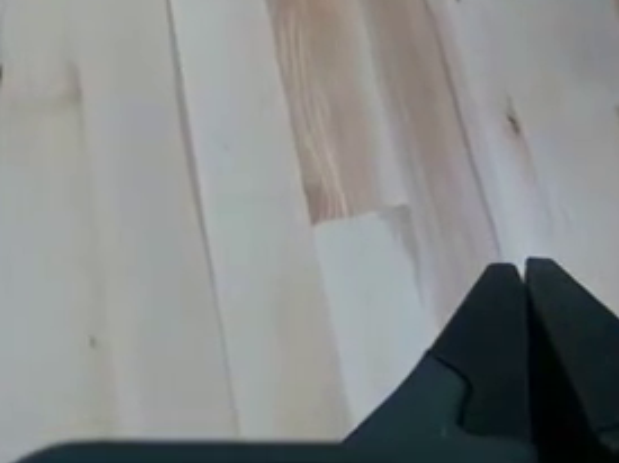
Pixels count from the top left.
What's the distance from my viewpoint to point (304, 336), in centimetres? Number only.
31.4

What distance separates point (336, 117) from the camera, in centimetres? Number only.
34.0

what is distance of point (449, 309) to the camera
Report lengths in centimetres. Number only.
31.4

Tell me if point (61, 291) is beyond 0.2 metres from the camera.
yes

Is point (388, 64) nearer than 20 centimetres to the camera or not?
no

